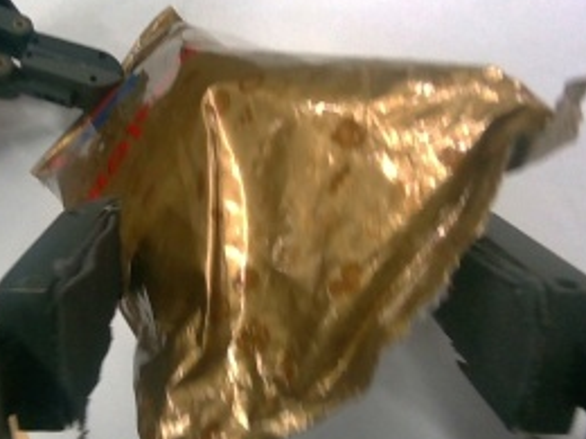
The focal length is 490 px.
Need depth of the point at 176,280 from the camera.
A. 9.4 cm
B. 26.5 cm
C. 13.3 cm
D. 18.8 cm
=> A
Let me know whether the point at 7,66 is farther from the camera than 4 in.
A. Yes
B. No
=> A
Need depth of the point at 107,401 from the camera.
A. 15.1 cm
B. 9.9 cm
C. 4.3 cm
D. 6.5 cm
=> A
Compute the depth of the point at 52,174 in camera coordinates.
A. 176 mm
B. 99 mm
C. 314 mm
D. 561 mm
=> A
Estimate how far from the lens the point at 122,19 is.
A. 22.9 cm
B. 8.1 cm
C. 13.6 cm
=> A
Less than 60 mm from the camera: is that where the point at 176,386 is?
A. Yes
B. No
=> B
